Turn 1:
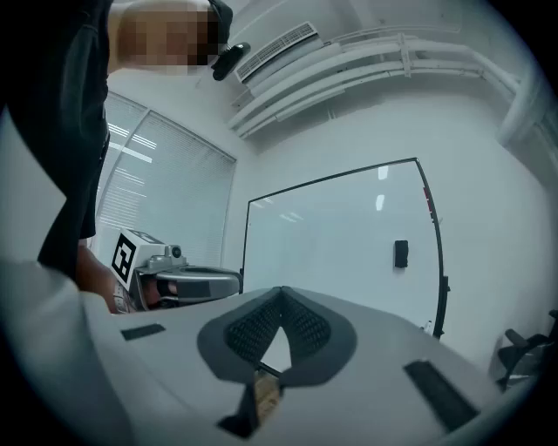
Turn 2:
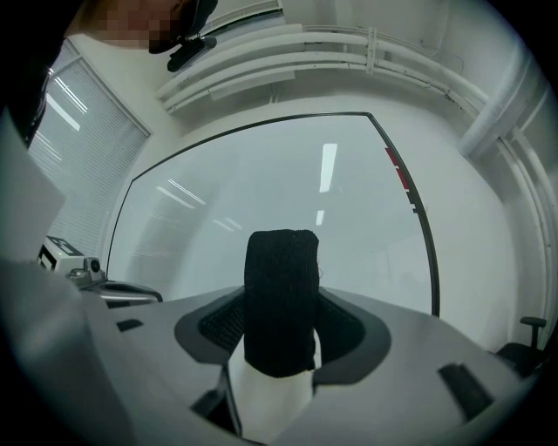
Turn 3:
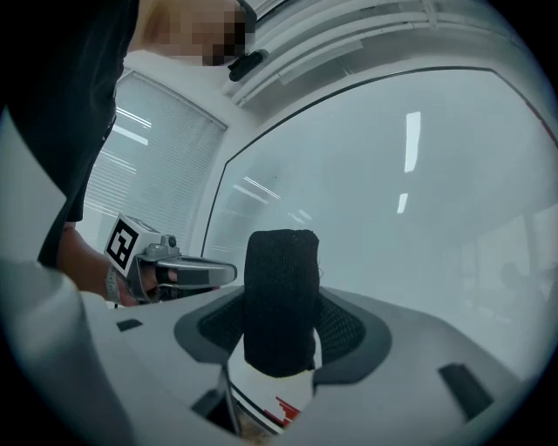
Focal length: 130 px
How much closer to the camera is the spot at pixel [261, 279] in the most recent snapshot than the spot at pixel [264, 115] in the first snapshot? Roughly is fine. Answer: 1214 millimeters
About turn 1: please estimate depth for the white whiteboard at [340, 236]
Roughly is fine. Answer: about 653 millimeters
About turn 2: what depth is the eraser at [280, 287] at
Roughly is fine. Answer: about 92 millimeters
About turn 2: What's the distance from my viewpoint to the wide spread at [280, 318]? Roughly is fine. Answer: about 85 millimeters
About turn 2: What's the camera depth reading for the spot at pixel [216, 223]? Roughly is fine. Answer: about 273 millimeters
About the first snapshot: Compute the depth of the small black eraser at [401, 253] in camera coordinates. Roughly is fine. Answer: about 438 millimeters
